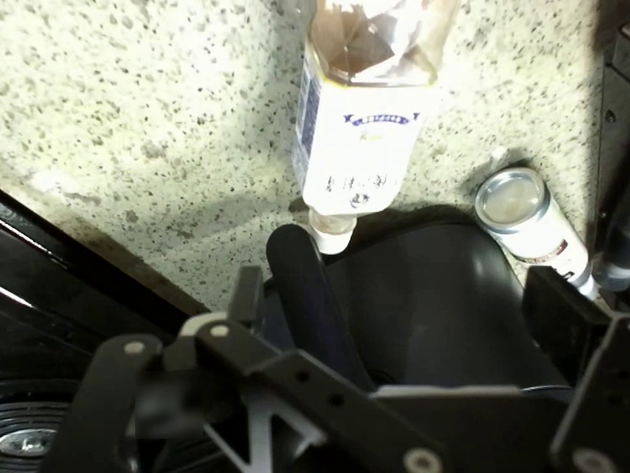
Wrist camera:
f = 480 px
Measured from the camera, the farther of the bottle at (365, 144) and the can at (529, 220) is the can.
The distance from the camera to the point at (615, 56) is 285 mm.
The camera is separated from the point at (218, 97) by 272 mm.
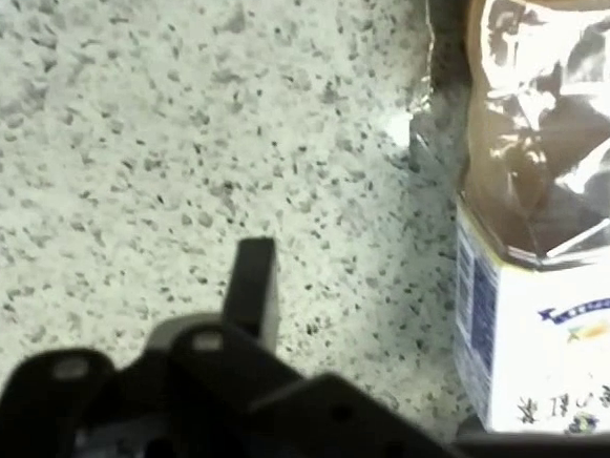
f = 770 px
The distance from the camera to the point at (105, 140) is 245 mm.
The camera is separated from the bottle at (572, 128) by 215 mm.
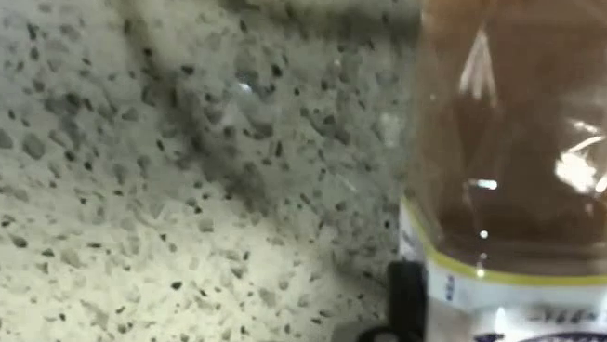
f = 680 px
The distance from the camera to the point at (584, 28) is 137 mm.
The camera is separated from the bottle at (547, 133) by 141 mm.
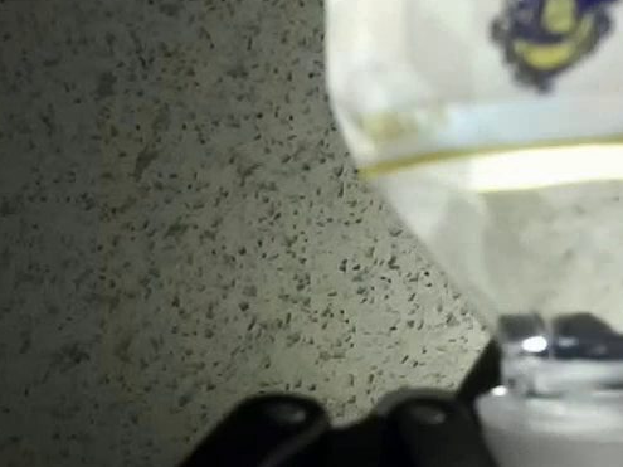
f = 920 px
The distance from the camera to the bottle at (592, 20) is 125 mm.
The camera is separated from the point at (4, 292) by 425 mm.
